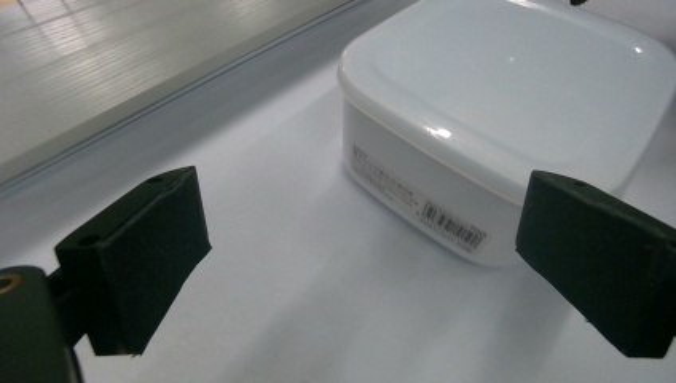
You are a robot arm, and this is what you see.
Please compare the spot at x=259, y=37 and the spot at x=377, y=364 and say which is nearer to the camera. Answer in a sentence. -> The spot at x=377, y=364 is closest.
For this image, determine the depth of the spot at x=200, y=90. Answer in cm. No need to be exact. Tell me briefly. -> Roughly 23 centimeters from the viewpoint.
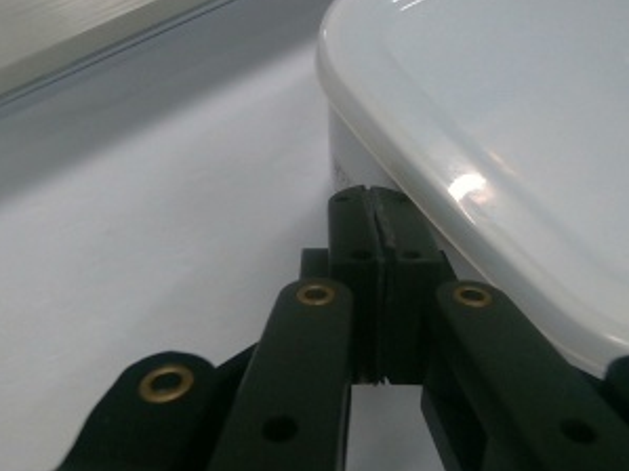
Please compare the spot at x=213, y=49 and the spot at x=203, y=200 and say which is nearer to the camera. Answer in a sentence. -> The spot at x=203, y=200 is closest.
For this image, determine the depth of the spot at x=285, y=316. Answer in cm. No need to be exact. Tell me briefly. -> Roughly 7 centimeters from the viewpoint.
